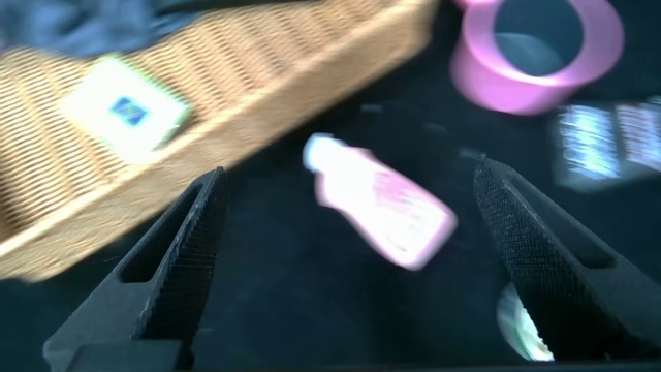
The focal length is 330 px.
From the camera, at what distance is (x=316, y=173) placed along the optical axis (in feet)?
0.913

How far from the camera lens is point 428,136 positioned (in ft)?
0.920

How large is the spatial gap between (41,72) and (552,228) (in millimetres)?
415

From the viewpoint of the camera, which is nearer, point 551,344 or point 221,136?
point 551,344

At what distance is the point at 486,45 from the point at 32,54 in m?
0.409

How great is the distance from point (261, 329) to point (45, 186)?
0.224 meters

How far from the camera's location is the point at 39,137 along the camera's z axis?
297mm

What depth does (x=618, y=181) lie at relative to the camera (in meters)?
0.259

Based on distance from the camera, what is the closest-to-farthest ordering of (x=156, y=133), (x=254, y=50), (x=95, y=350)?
(x=95, y=350), (x=156, y=133), (x=254, y=50)

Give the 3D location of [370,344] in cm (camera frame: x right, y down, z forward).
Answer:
(3.4, 11.7, 24.2)

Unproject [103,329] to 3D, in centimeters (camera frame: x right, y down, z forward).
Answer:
(-4.3, 2.8, 6.5)

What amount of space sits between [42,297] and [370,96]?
320mm

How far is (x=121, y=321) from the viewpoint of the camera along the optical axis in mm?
66

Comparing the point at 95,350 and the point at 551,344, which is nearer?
the point at 95,350

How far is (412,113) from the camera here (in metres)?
0.287

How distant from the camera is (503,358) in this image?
23.4cm

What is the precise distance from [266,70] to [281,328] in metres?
0.216

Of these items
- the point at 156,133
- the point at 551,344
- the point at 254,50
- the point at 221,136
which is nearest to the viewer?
the point at 551,344

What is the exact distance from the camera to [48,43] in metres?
0.301

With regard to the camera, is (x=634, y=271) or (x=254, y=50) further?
(x=254, y=50)

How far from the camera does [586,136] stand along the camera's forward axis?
26.0cm

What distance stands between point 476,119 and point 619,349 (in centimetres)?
24.6

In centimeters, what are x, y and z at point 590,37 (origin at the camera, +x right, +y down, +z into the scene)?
(19.1, -10.5, 23.7)
